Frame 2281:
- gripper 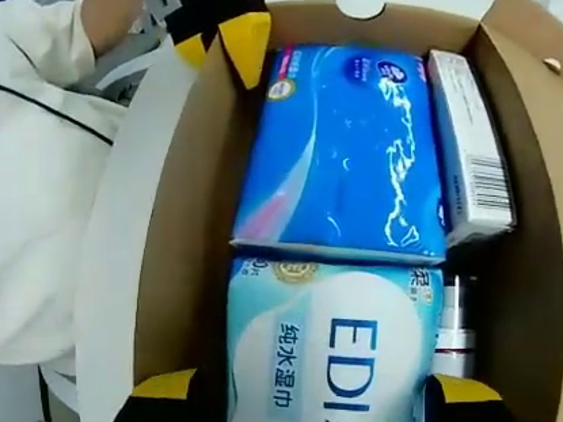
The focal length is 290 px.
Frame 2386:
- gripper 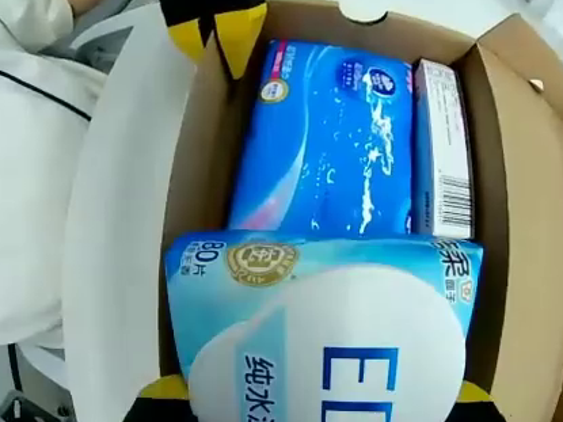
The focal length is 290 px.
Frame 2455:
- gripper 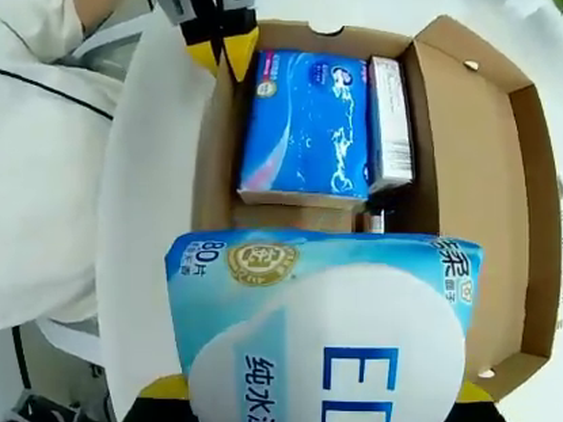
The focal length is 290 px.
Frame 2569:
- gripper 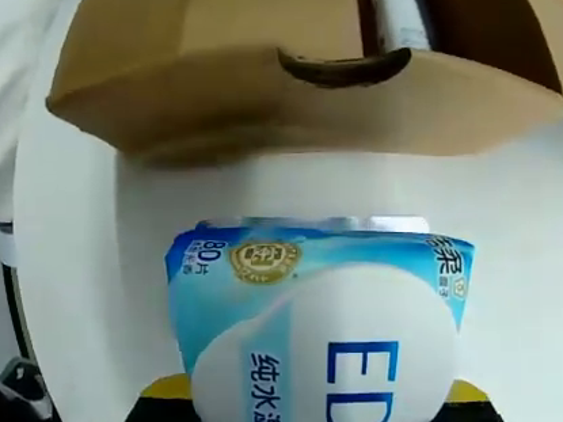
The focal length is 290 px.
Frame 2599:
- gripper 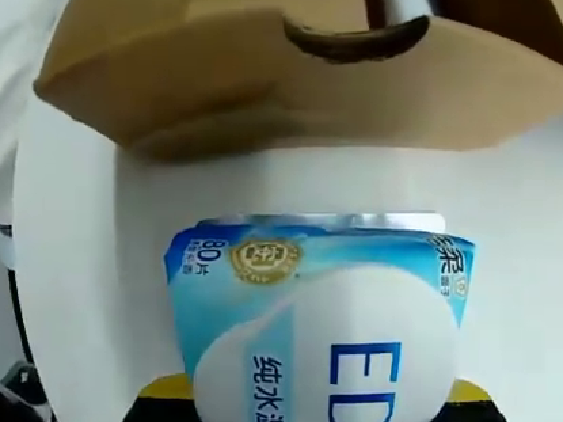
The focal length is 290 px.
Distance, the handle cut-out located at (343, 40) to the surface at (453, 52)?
2.4 cm
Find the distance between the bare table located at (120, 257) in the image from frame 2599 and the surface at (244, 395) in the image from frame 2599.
11.0 cm
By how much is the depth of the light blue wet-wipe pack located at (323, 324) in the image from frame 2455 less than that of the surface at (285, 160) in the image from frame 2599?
7.3 cm
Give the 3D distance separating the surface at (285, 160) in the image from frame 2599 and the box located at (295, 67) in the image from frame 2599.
7.2 cm
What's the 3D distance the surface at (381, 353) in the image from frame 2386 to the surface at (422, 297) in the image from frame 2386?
1.6 cm
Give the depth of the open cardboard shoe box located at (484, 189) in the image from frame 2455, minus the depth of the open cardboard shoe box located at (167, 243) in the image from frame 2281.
8.6 cm
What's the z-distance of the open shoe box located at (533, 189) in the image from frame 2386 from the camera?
11.7 cm
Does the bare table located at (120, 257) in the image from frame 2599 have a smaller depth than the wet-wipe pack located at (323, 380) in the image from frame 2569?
no
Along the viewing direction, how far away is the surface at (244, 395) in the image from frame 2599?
6.0 cm
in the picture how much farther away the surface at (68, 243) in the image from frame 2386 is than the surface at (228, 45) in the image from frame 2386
6.1 cm
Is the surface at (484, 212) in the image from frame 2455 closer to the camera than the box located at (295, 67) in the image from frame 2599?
no
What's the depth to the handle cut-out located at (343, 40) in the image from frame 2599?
5.5 cm
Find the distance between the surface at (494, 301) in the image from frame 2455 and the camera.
18.1 cm
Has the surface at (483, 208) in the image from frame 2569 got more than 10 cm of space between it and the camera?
yes
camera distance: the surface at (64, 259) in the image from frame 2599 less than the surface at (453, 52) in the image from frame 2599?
no
